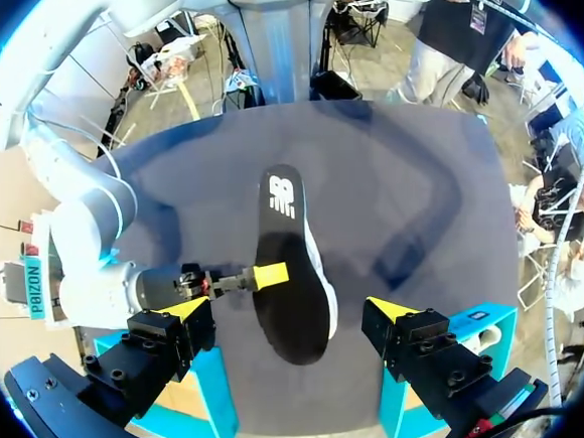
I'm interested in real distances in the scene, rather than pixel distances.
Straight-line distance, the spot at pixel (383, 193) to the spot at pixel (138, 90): 271.4 cm.
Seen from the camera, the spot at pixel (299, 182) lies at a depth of 27.7 cm.
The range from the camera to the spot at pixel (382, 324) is 8.0 cm.
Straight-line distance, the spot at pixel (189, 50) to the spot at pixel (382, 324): 249.6 cm.
